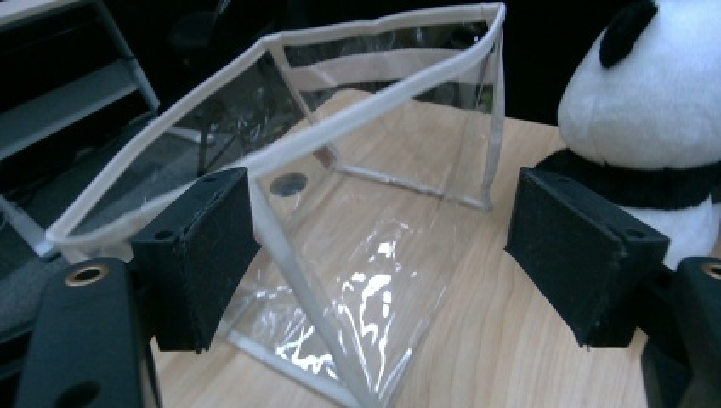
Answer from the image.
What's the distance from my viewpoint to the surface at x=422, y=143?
0.501 m
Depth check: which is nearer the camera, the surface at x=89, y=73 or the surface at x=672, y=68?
The surface at x=672, y=68
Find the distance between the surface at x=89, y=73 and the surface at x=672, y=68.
2.075 m
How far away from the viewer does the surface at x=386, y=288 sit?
0.341 m
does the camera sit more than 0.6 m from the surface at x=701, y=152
No
